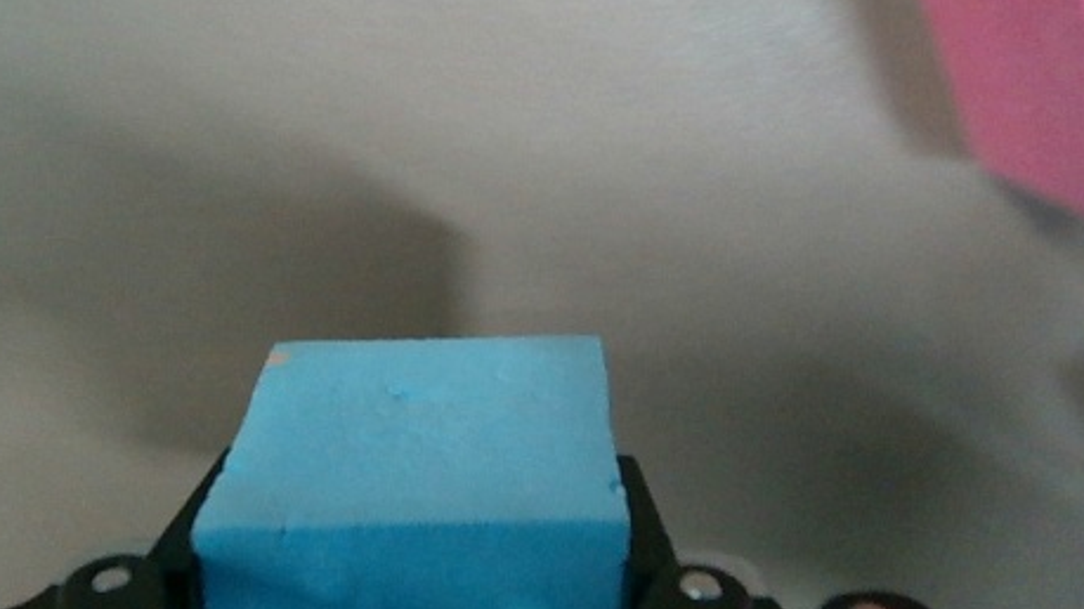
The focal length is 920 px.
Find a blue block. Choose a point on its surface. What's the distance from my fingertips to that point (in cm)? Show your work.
Where the fingertips would meet: pixel (429, 526), depth ≈ 16.4 cm
Blue block: pixel (409, 537), depth ≈ 12.1 cm
Forward = object depth − fingertip depth = 12.1 − 16.4 = -4.3 cm
Right of the fingertips ≈ 0.0 cm
Down from the fingertips ≈ -1.5 cm
Distance = √(forward² + right² + down²) = √((-4.3)² + 0.0² + (-1.5)²) = 4.6 cm
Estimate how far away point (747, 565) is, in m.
0.254
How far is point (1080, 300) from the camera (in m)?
0.241
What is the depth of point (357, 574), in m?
0.122
